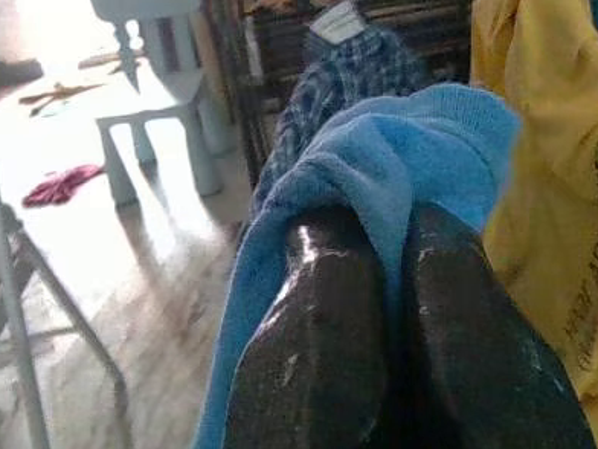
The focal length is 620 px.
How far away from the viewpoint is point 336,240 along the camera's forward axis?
0.249ft

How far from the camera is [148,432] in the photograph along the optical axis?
109.6 cm

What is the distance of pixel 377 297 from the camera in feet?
0.222

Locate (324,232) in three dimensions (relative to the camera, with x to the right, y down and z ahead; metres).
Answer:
(0.003, 0.001, 0.078)

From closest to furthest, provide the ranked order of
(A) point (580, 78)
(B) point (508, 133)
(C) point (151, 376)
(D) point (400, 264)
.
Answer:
(D) point (400, 264)
(B) point (508, 133)
(A) point (580, 78)
(C) point (151, 376)

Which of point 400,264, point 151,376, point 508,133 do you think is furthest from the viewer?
point 151,376

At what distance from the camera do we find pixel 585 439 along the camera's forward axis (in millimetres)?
60

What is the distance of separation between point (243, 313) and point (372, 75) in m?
0.332

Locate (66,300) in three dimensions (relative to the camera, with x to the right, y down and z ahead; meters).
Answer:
(-0.363, 0.117, 1.008)

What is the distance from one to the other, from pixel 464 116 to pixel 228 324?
0.053 meters

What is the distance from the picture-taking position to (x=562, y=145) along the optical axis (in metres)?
0.397

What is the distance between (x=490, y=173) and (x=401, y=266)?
32 mm

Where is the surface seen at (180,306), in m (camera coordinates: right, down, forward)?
(-0.246, 0.170, 1.341)

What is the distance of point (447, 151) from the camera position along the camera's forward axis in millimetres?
97

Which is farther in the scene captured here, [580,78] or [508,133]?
[580,78]

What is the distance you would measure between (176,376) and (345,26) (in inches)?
36.08

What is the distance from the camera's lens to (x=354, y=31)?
1.339 ft

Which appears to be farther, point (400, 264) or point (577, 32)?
point (577, 32)

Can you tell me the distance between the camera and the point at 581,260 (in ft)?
1.363

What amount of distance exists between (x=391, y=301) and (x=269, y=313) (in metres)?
0.014

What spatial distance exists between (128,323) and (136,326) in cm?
2.3

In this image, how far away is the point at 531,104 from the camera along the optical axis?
1.371 feet

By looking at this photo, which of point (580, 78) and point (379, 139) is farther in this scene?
point (580, 78)
